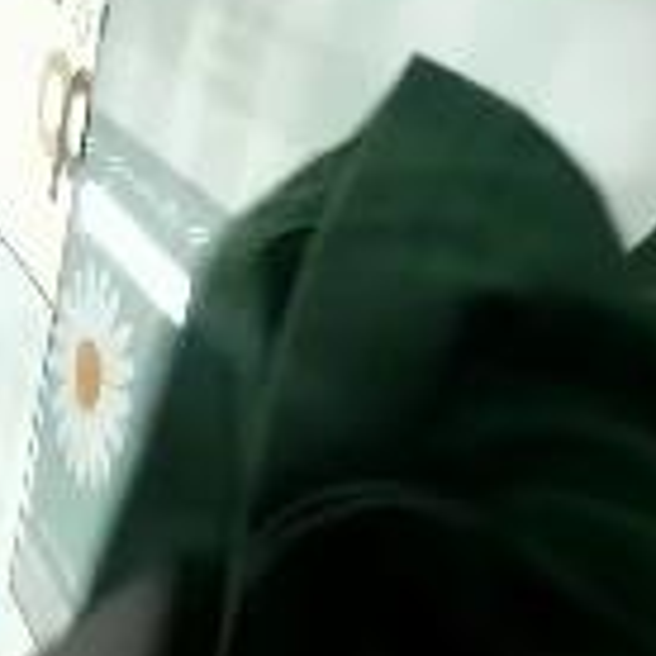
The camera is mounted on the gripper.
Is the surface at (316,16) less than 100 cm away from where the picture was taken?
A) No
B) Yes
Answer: B) Yes
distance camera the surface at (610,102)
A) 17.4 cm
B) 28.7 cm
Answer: B) 28.7 cm
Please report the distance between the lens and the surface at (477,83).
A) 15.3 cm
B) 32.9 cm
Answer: B) 32.9 cm
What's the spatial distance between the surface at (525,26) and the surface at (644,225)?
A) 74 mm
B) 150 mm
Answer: A) 74 mm
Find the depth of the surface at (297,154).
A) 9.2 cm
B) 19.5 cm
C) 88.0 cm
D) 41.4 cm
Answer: D) 41.4 cm
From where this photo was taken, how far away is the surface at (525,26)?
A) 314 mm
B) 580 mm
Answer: A) 314 mm
